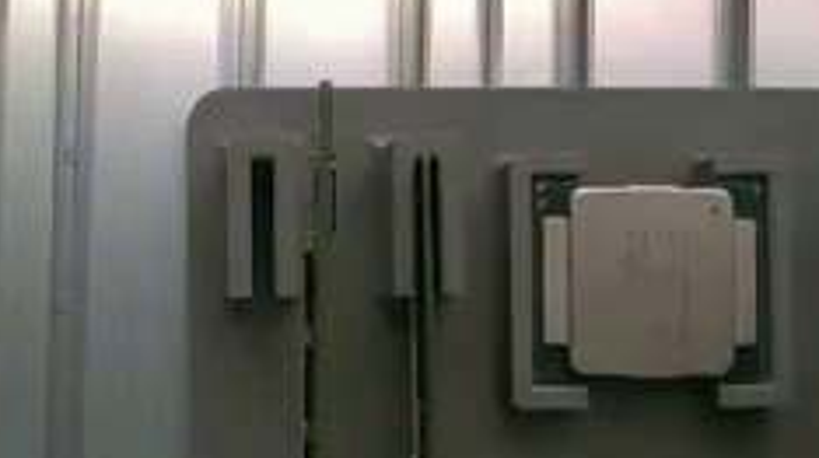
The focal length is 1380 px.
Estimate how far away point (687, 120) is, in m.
0.33
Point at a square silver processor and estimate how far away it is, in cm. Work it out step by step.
Location: (652, 249)
Edges: (652, 187), (652, 375)
Size in the image = 375 - 187 = 188 px
Actual size ~ 4.2 cm
Distance = focal length * actual size / size in the image = 1380 * 4.2 / 188 = 30.8 cm
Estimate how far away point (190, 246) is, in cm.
32.1
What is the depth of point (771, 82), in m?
0.33
